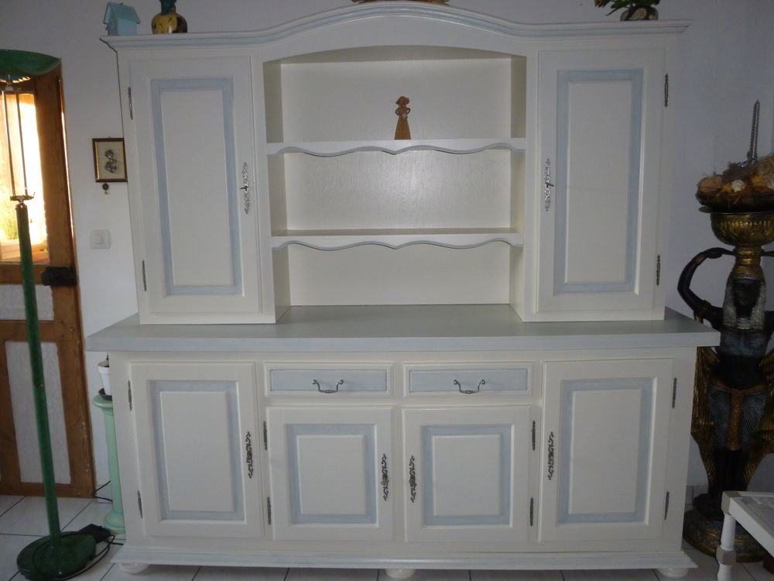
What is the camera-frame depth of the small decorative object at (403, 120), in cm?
224.8
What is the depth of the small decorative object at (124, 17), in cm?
219.6
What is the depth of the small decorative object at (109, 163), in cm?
250.8
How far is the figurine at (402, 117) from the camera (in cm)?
224.8
